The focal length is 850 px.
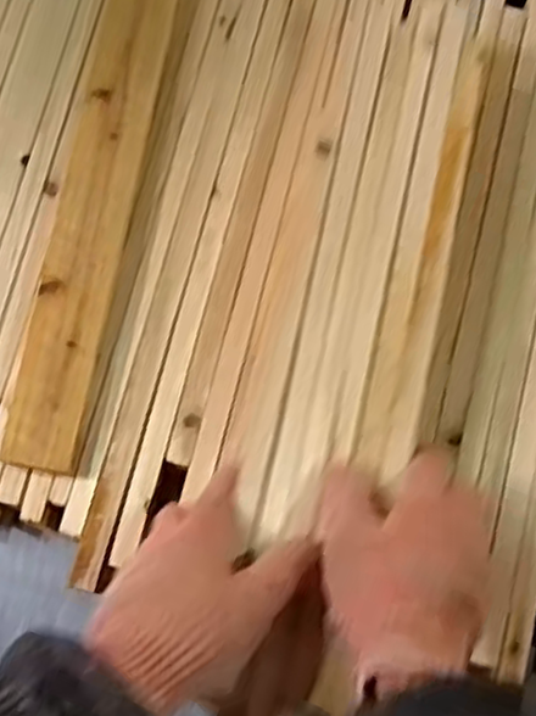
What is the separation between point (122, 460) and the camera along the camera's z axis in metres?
0.576

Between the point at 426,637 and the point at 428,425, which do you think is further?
the point at 428,425

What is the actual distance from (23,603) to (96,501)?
0.103m

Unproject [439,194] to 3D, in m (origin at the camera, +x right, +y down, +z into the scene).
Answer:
(0.114, -0.109, 0.576)

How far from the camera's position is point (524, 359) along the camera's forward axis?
597mm

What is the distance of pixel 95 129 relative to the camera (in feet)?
2.062

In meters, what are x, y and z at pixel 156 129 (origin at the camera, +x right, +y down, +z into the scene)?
(-0.083, -0.168, 0.642)

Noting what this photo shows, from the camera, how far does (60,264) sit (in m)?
0.602

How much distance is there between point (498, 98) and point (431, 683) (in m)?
0.446

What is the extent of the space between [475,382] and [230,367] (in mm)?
172

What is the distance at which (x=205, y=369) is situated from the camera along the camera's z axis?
0.601 metres

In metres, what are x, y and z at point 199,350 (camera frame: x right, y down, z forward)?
(-0.049, -0.005, 0.604)

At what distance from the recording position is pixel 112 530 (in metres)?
0.564

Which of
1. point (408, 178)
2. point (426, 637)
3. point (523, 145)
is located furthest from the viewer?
point (523, 145)

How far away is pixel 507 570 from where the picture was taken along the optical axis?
1.812ft

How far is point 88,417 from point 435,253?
25.8 cm

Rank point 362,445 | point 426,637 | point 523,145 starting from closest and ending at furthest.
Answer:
point 426,637 → point 362,445 → point 523,145

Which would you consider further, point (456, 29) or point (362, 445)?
point (456, 29)

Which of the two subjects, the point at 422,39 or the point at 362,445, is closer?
the point at 362,445

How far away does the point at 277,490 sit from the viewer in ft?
1.723

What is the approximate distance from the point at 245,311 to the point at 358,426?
0.132m

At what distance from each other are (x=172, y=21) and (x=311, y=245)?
0.738 ft

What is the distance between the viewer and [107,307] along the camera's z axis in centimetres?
60.0
